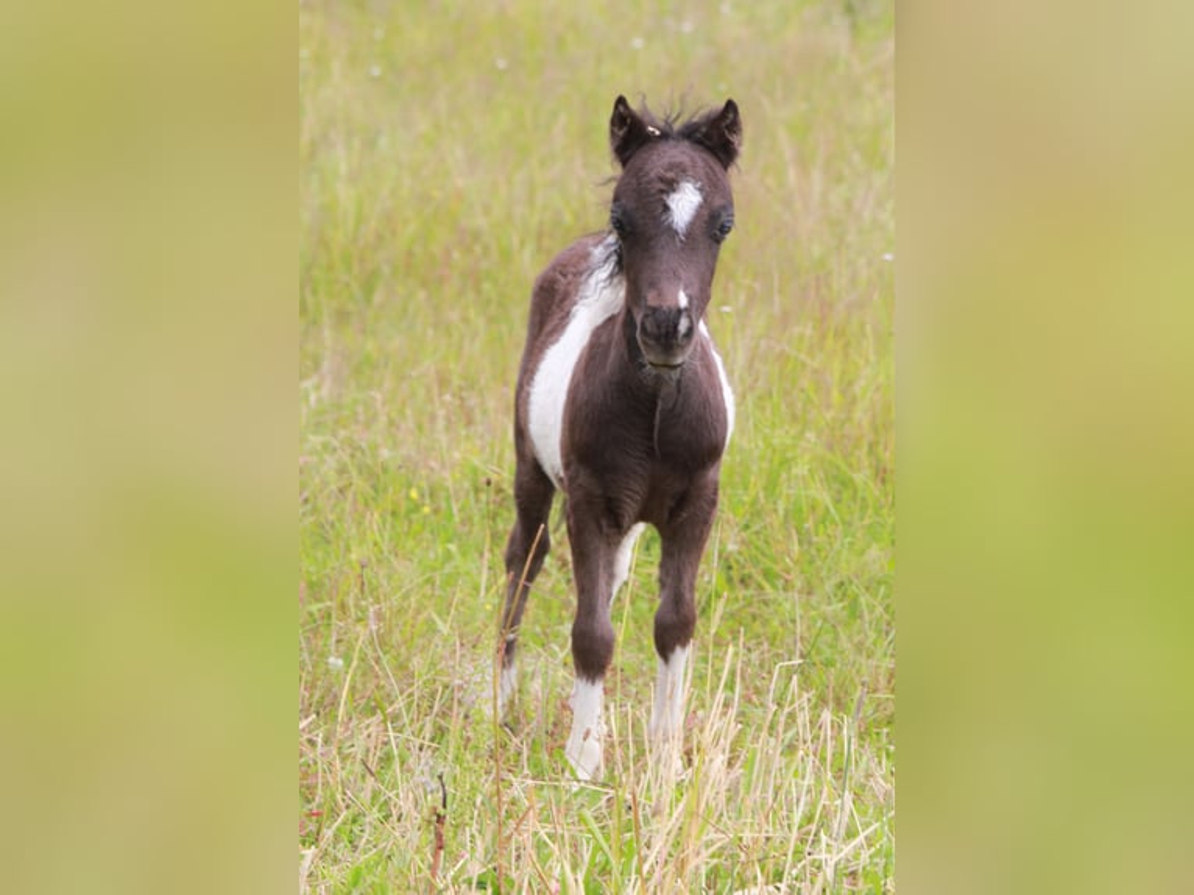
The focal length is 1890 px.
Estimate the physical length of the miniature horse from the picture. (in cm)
75

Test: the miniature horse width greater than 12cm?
yes

